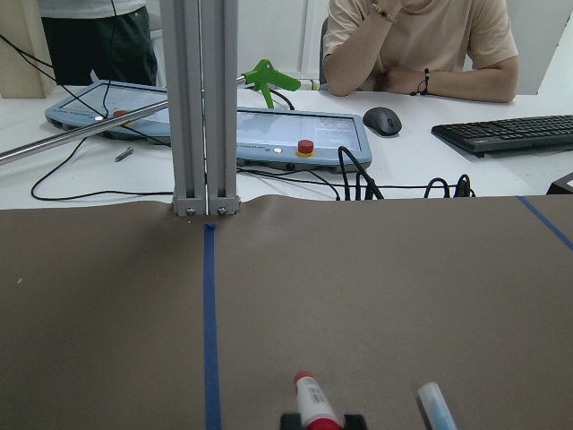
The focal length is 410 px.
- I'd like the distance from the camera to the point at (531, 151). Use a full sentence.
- The estimated depth of the point at (531, 151) from the camera is 90.8 cm.
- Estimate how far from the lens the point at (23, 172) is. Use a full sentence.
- The photo places the point at (23, 172) at a depth of 69.0 cm.
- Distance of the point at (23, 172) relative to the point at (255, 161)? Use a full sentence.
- From the point at (255, 161) to the point at (23, 172) it is 39.0 cm.
